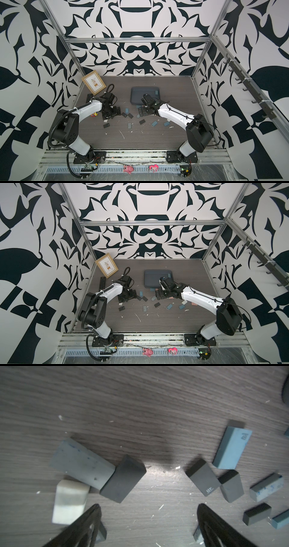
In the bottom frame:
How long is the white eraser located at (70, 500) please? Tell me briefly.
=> Around 0.045 m, longest side.
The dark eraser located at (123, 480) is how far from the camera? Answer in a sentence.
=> It's roughly 0.097 m from the lens.
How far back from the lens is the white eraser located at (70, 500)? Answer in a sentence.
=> I'd estimate 0.094 m.
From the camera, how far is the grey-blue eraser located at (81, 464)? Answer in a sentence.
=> It's about 0.082 m away.
